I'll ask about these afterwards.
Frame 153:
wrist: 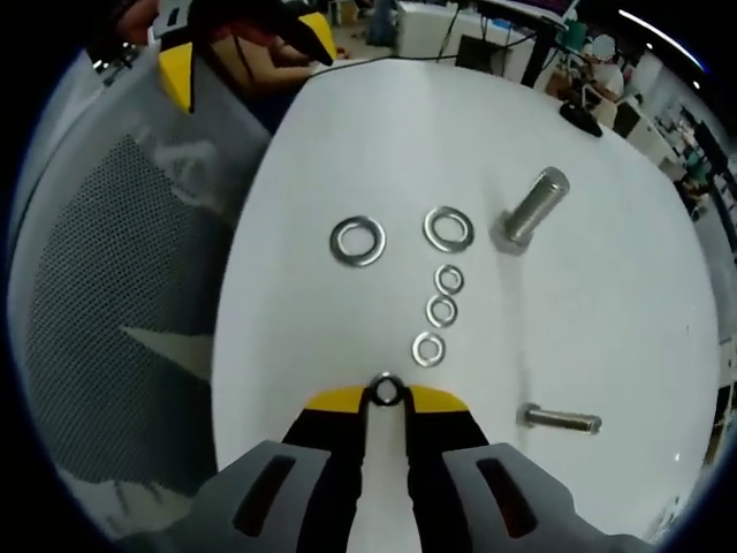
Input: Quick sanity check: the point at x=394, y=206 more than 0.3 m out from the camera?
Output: No.
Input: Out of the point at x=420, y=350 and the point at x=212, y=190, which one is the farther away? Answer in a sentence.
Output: That would be the point at x=212, y=190.
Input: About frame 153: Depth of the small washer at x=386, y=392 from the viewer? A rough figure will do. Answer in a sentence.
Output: The small washer at x=386, y=392 sits about 0.12 m away.
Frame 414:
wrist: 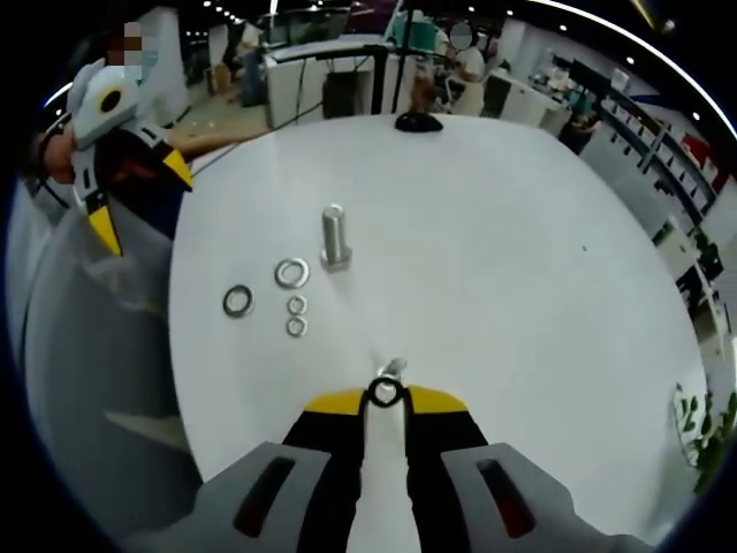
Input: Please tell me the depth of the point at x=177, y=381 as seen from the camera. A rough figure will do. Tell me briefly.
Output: About 0.16 m from the camera.
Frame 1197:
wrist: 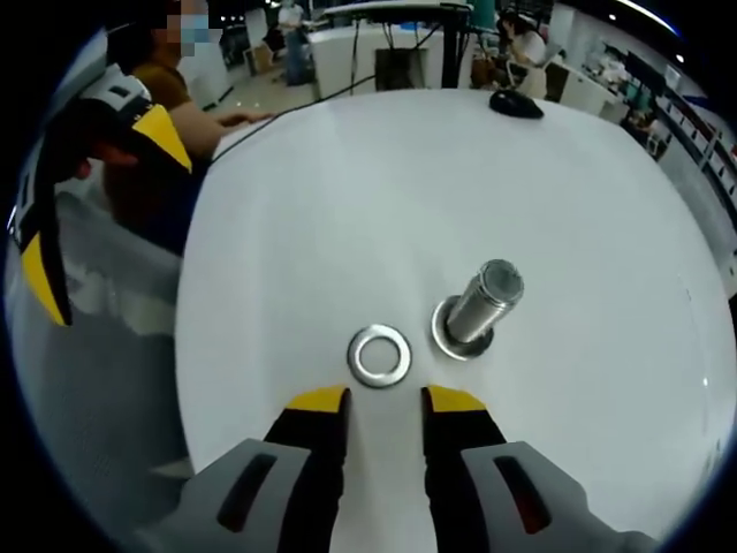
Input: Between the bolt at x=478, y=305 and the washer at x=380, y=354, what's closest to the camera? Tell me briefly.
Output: Going with the bolt.
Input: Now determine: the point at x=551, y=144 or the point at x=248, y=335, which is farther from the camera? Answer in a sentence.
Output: I think the point at x=551, y=144.
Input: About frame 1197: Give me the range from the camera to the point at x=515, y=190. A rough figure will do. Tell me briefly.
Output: About 0.19 m from the camera.
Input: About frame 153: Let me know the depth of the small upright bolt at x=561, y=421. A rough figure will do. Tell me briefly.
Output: Roughly 0.08 m from the viewpoint.
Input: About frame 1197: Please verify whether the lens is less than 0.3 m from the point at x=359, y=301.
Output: Yes.
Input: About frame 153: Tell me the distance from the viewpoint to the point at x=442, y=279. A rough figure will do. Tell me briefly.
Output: Depth: 0.15 m.
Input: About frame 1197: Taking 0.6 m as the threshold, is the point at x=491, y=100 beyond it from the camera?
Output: No.
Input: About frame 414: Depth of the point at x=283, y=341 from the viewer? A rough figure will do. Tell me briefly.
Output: Somewhere near 0.20 m.
